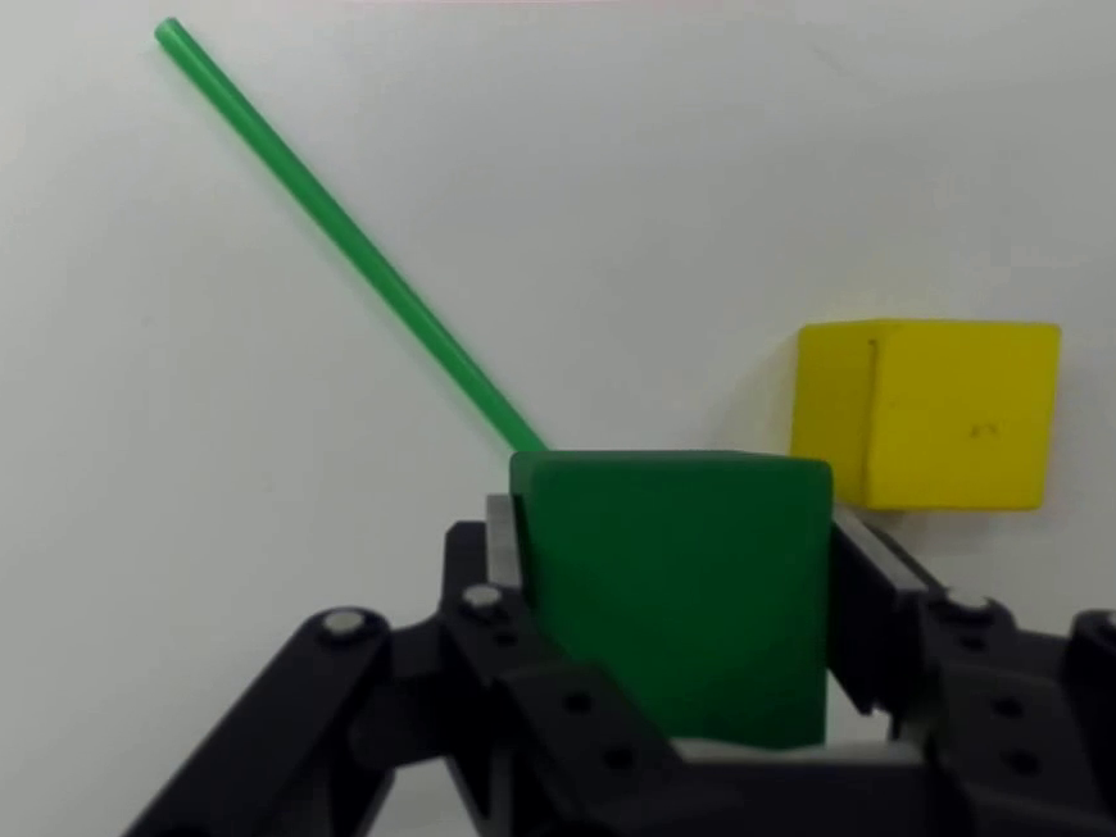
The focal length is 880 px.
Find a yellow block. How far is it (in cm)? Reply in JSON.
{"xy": [922, 392], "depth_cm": 22.7}
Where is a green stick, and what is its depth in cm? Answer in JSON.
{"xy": [181, 46], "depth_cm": 24.7}
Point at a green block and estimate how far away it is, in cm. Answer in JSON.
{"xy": [677, 536], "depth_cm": 14.9}
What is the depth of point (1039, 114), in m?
0.270
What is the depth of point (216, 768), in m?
0.092
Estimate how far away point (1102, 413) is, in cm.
28.3
